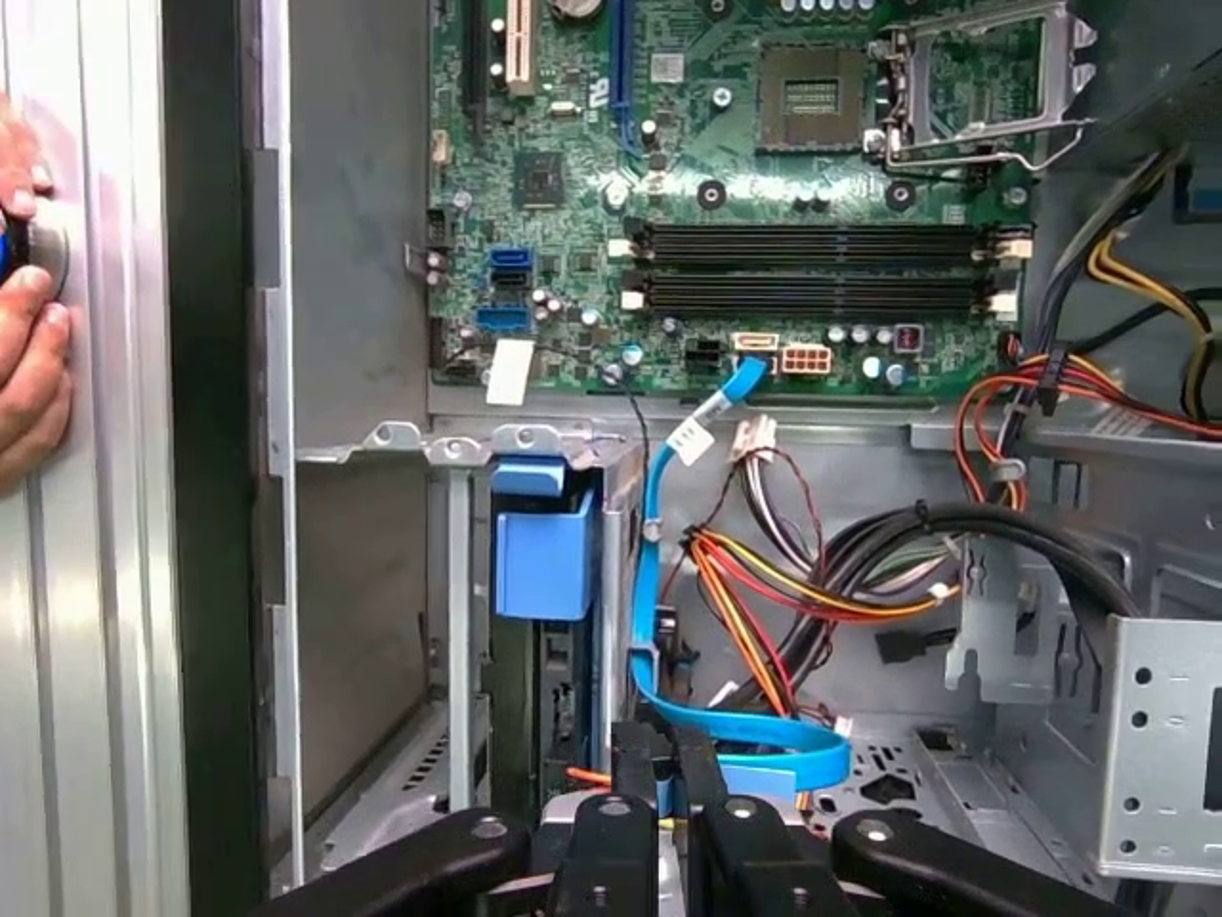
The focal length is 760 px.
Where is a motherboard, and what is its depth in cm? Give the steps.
Location: (669, 199)
Edges: (430, 201), (1028, 201)
Size in the image = 1028 - 430 = 598 px
Real size ~ 24.0 cm
Depth = focal length * real size / size in the image = 760 * 24.0 / 598 = 30.5 cm
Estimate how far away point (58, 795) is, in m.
0.388
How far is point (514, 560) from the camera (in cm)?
18.4
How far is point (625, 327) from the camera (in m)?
0.314
